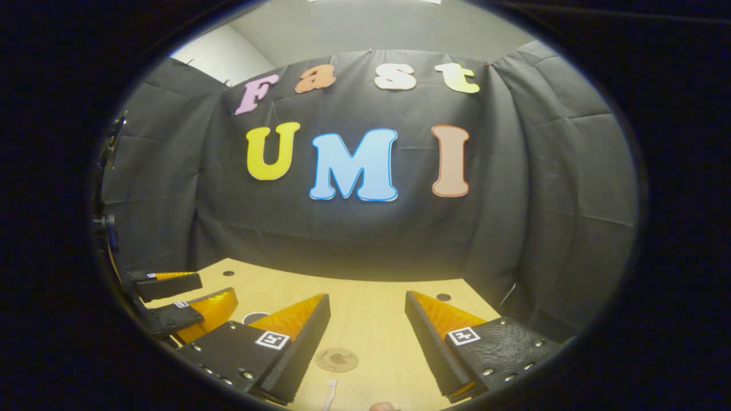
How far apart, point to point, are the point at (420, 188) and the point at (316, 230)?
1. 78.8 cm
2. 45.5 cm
2. 45.5 cm
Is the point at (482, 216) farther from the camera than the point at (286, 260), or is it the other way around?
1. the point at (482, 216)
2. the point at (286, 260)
2. the point at (286, 260)
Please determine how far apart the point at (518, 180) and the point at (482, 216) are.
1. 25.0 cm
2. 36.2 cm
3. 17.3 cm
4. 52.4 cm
1. 25.0 cm
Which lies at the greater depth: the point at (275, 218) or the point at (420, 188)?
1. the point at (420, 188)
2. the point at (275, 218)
2. the point at (275, 218)
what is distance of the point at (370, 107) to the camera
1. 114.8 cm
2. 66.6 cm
2. 66.6 cm
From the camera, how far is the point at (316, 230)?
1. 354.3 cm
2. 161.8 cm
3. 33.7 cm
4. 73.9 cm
4. 73.9 cm
